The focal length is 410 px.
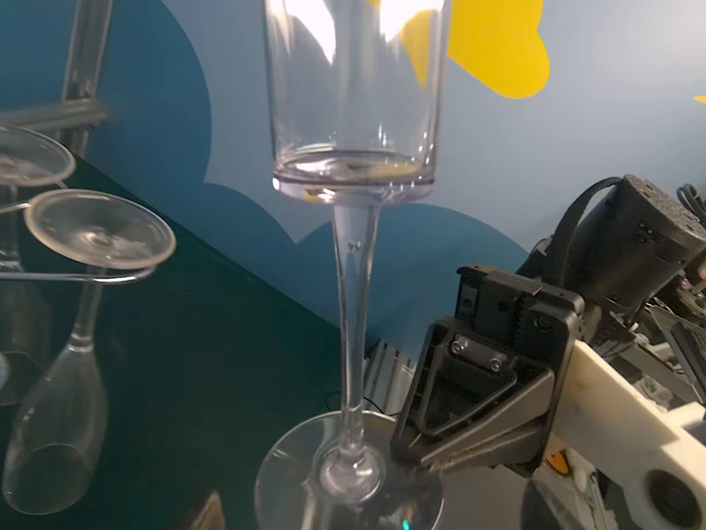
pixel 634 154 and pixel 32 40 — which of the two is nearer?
pixel 634 154

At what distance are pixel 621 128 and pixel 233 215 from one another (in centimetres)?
69.1

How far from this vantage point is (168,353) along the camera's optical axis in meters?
0.596

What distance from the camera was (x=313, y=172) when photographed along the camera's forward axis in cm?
10.1

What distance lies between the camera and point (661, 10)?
0.542 metres

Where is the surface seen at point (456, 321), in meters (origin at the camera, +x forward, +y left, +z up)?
(0.219, -0.056, -0.030)

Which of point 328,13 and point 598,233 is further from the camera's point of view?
point 598,233

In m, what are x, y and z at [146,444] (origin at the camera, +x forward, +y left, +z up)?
(0.494, 0.243, -0.198)

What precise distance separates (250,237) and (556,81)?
1.971 feet

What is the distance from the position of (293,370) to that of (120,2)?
64.3 cm

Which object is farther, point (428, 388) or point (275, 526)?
point (428, 388)

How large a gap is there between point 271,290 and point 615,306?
2.072 ft

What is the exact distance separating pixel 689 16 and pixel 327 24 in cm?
69.5

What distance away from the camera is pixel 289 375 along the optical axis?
67.7cm

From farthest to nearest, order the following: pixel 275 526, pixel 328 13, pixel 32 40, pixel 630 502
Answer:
pixel 32 40 > pixel 630 502 > pixel 275 526 > pixel 328 13

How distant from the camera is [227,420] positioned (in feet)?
1.860

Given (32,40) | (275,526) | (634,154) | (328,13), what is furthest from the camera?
(32,40)

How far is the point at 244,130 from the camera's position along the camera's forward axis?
0.748m

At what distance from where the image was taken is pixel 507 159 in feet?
2.183

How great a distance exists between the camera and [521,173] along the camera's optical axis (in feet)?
2.197

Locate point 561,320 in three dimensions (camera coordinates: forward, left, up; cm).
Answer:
(18.7, -9.8, -2.5)

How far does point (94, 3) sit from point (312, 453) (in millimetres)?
824

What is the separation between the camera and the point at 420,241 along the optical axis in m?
0.758
